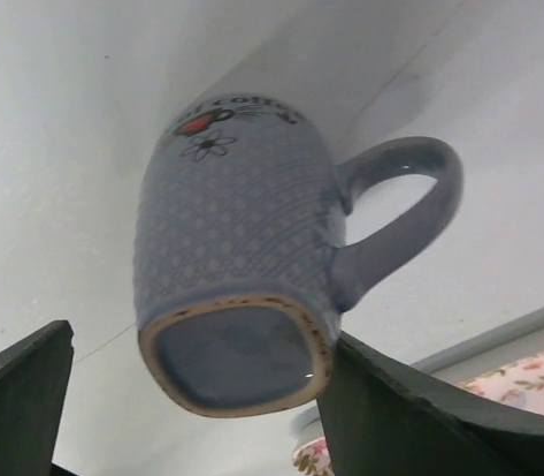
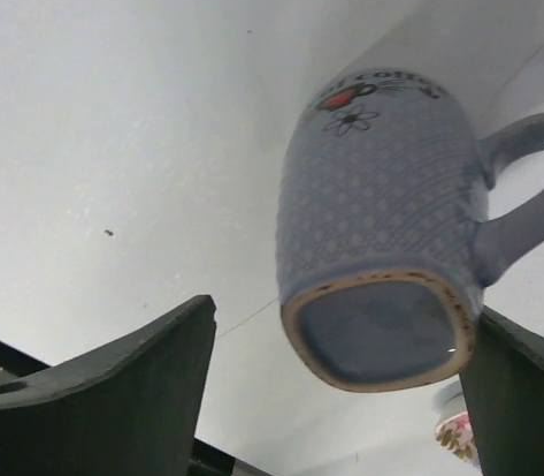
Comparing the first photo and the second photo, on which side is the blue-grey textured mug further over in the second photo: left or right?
right

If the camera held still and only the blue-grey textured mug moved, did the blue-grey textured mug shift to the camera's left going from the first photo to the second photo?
no

